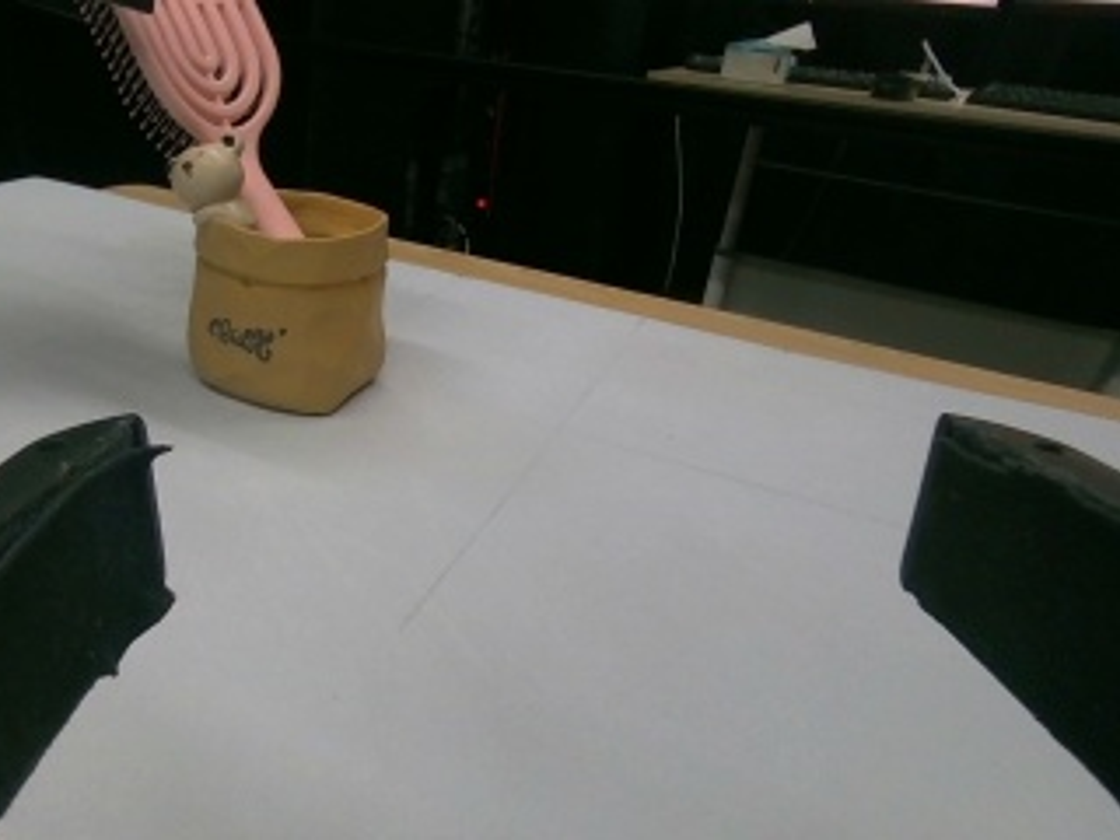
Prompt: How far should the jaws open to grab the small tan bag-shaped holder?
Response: about 7.6 centimetres

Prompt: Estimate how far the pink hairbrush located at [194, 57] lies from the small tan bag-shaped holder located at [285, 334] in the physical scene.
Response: about 11.9 centimetres

